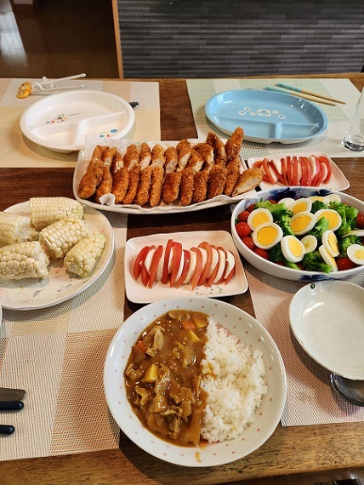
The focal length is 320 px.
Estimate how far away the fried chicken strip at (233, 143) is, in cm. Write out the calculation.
Edges: (237, 127), (228, 163)
Actual span ≈ 7.5 cm
Span in the image = √((237 − 228)² + (163 − 127)²) = 37 px
Distance from the camera = focal length × actual span ÷ span in the image = 320 × 7.5 ÷ 37 = 64.9 cm
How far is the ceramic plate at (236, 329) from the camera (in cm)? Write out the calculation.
Edges: (103, 381), (286, 381)
Actual span ≈ 23.4 cm
Span in the image = 286 − 103 = 183 px
Distance from the camera = focal length × actual span ÷ span in the image = 320 × 23.4 ÷ 183 = 40.9 cm
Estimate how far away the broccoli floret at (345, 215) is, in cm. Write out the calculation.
Edges: (329, 206), (357, 216)
Actual span ≈ 5.1 cm
Span in the image = √((357 − 329)² + (216 − 206)²) = 30 px
Distance from the camera = focal length × actual span ÷ span in the image = 320 × 5.1 ÷ 30 = 54.4 cm
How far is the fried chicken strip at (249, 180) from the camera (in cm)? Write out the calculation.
Edges: (232, 196), (260, 169)
Actual span ≈ 7.4 cm
Span in the image = √((260 − 232)² + (196 − 169)²) = 39 px
Distance from the camera = focal length × actual span ÷ span in the image = 320 × 7.4 ÷ 39 = 60.7 cm
